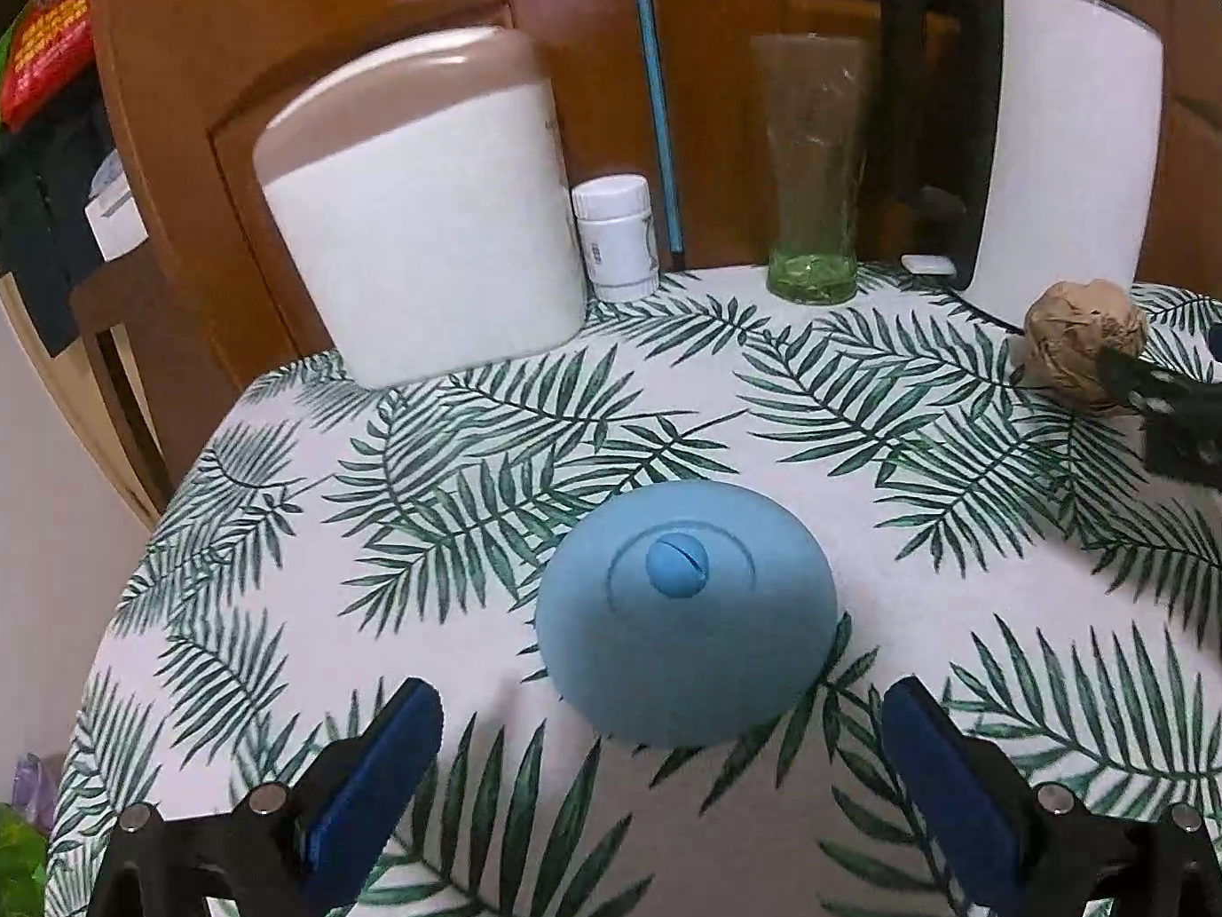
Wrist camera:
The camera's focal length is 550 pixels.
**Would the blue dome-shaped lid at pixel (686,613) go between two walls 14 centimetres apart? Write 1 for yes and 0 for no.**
1

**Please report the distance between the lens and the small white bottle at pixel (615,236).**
It's 27.4 centimetres away.

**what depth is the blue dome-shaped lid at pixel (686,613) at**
Roughly 15.4 centimetres from the viewpoint.

